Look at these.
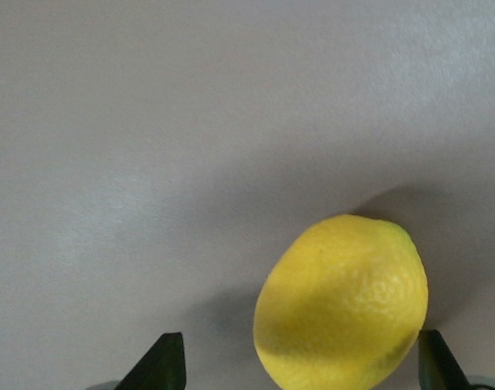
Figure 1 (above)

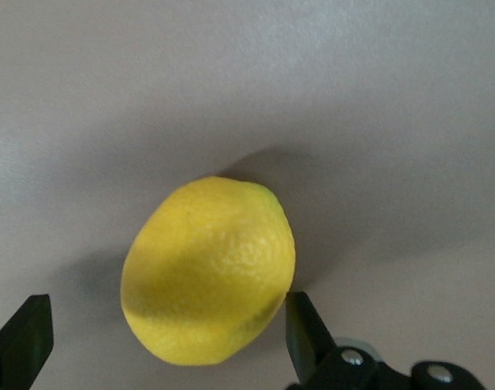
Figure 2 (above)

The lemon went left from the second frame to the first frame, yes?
No

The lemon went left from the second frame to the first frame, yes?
No

